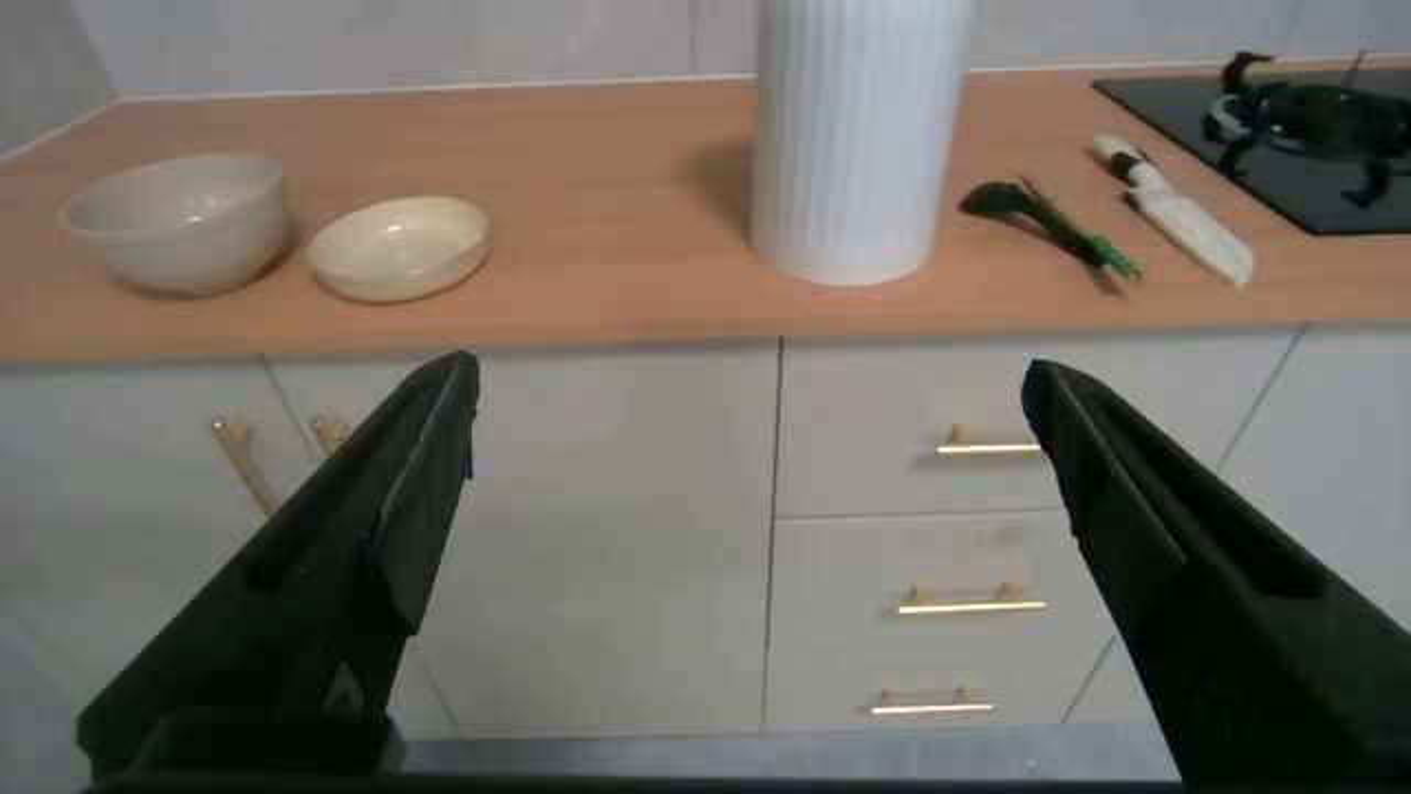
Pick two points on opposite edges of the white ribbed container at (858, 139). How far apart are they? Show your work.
Real size ≈ 11.6 cm
Opposite edges: (757, 135), (949, 144)
Size in the image = √((949 − 757)² + (144 − 135)²) = 192 px
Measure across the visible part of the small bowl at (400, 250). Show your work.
Real size ≈ 11.6 cm
Opposite edges: (314, 267), (487, 233)
Size in the image = √((487 − 314)² + (267 − 233)²) = 176 px
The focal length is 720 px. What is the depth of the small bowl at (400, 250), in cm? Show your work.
Distance = focal length × real size ÷ size in the image = 720 × 11.6 ÷ 176 = 47.5 cm
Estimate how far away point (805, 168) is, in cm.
42.9
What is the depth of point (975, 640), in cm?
72.1
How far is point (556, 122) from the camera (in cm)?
74.9
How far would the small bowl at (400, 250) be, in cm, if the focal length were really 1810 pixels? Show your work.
Distance = focal length × real size ÷ size in the image = 1810 × 11.6 ÷ 176 = 119.3 cm
